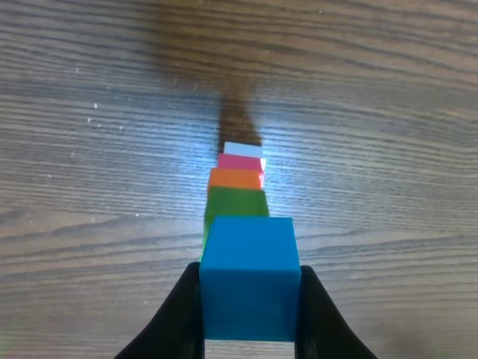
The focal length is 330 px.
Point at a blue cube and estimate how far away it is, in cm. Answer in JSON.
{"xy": [249, 267], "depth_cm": 8.3}
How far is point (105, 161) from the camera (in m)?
0.22
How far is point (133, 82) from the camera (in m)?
0.20
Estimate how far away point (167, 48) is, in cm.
19.8
